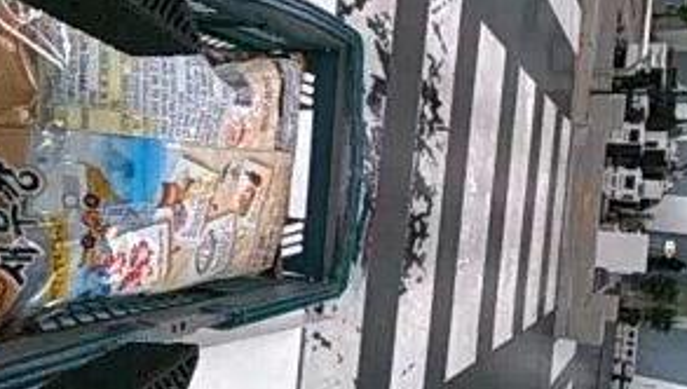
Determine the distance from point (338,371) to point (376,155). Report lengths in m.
roughly 0.915 m
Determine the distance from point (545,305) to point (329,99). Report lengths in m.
roughly 5.668 m
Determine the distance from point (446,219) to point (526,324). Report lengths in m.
roughly 2.444 m
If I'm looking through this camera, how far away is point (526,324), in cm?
roughly 472.8 cm
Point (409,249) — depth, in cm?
roughly 252.2 cm
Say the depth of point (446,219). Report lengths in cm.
roughly 288.6 cm
